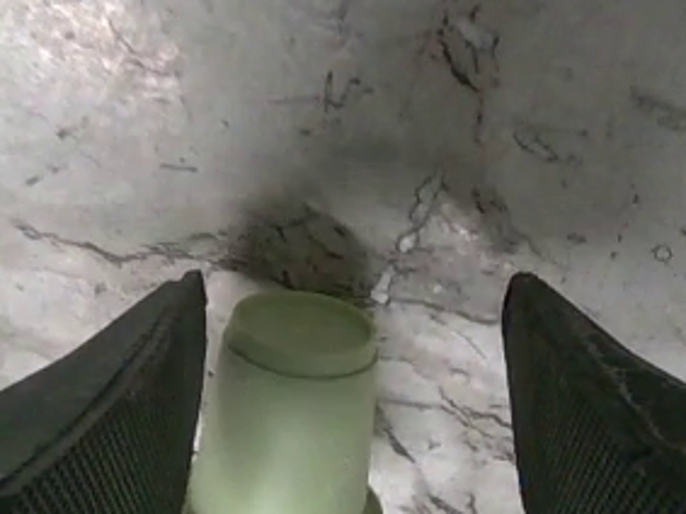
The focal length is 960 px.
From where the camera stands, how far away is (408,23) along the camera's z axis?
0.466 ft

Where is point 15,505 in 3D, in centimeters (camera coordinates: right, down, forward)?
(-2.3, 1.7, 6.8)

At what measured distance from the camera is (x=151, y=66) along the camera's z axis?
147mm

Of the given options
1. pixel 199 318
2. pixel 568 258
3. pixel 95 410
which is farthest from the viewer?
pixel 568 258

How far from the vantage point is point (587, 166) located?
15.3 cm

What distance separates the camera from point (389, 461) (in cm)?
18.7

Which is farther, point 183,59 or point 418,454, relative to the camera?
point 418,454

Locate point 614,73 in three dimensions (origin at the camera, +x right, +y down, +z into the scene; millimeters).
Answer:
(42, -28, 145)

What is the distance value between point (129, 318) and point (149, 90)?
43mm

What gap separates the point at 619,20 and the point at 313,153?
2.04 inches

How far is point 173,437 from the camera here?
12.2 cm

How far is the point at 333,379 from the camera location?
14.7 cm

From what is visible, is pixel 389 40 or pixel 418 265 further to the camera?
pixel 418 265

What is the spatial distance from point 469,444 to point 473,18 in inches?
3.30

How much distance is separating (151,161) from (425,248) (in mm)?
48

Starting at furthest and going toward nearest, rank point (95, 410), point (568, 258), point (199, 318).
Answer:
1. point (568, 258)
2. point (199, 318)
3. point (95, 410)

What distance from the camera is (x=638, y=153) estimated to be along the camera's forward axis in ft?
0.496

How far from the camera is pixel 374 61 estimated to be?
0.477 feet

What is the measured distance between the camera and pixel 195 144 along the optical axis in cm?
15.4

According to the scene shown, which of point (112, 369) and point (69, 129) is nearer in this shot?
point (112, 369)

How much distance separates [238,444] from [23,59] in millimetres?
69

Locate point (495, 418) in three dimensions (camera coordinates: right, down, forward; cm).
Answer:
(2.9, 3.0, 18.0)
